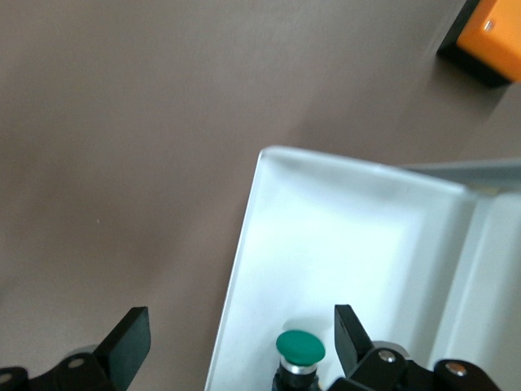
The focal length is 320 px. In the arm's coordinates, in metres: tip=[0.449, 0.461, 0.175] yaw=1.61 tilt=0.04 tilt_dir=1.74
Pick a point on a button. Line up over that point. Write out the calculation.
Button: at (300, 348)
Where the gripper would land: (243, 258)
Gap right in the image: about 0.043 m
Gap up in the image: about -0.064 m
Image right, in the arm's axes = (cos(yaw), sin(yaw)) = (cos(1.61), sin(1.61)) = (-0.039, 0.999)
Image up, in the arm's axes = (-sin(yaw), cos(yaw)) = (-0.999, -0.039)
Move = gap right * image right + gap up * image up = 0.043 * (-0.039, 0.999) + (-0.064) * (-0.999, -0.039) = (0.062, 0.045) m
Target = tip + move = (0.449, 0.461) + (0.062, 0.045) = (0.511, 0.506) m
Length of the move = sqrt(0.062^2 + 0.045^2) = 0.077 m
Already lined up (within 0.02 m)? 0.077 >= 0.02, so no
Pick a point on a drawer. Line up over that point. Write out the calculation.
Drawer: at (326, 236)
Where the gripper would land: (243, 258)
Gap right in the image: about 0.068 m
Gap up in the image: about 0.015 m
Image right, in the arm's axes = (cos(yaw), sin(yaw)) = (cos(1.61), sin(1.61)) = (-0.039, 0.999)
Image up, in the arm's axes = (-sin(yaw), cos(yaw)) = (-0.999, -0.039)
Move = gap right * image right + gap up * image up = 0.068 * (-0.039, 0.999) + 0.015 * (-0.999, -0.039) = (-0.018, 0.067) m
Target = tip + move = (0.449, 0.461) + (-0.018, 0.067) = (0.431, 0.528) m
Length of the move = sqrt((-0.018)^2 + 0.067^2) = 0.069 m
Already lined up (within 0.02 m)? 0.069 >= 0.02, so no
